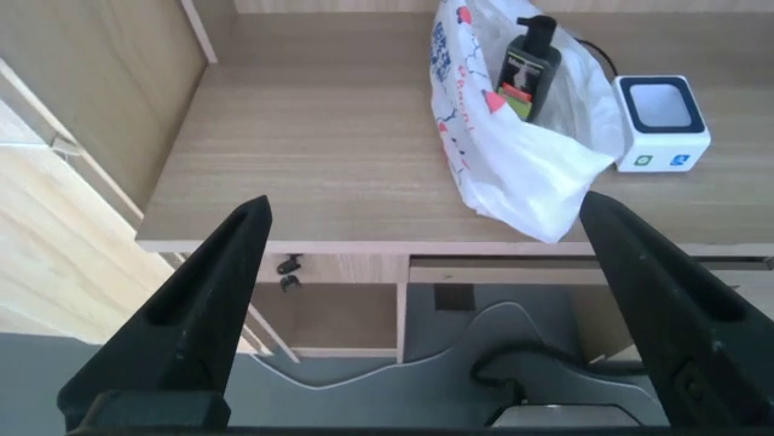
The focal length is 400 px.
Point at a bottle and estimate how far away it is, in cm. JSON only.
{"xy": [533, 58], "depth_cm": 47.2}
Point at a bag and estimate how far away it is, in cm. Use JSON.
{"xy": [525, 167], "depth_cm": 38.7}
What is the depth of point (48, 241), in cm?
55.4
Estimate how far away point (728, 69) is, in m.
0.616
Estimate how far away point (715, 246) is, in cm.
44.7
